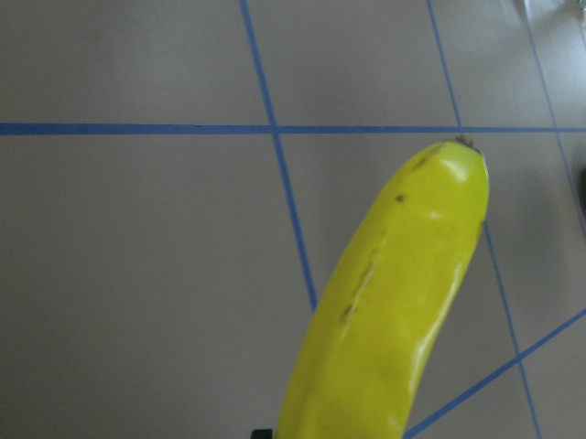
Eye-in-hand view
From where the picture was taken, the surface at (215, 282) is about 42 cm away.
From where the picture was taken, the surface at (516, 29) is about 94 cm away.
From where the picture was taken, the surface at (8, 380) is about 31 cm away.
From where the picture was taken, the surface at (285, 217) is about 48 cm away.
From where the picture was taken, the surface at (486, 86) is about 81 cm away.
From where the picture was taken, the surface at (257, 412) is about 42 cm away.
